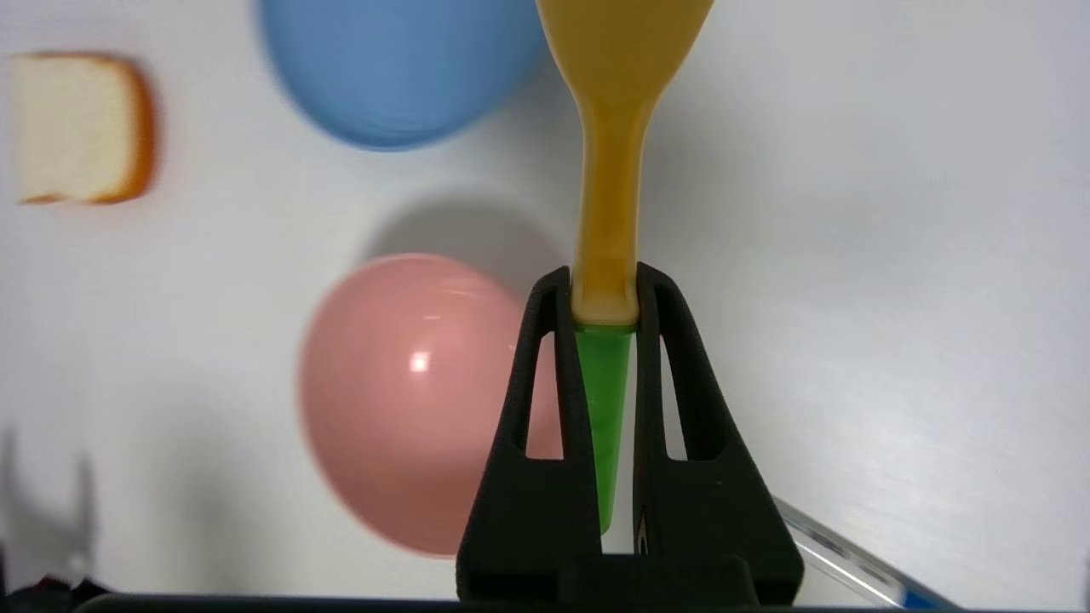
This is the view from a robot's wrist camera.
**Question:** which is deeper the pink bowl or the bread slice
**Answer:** Comparing how far the pink bowl and the bread slice are from the camera, the farther is the bread slice.

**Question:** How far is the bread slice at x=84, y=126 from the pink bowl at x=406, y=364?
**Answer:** The Euclidean distance from the bread slice at x=84, y=126 to the pink bowl at x=406, y=364 measures 31.6 cm.

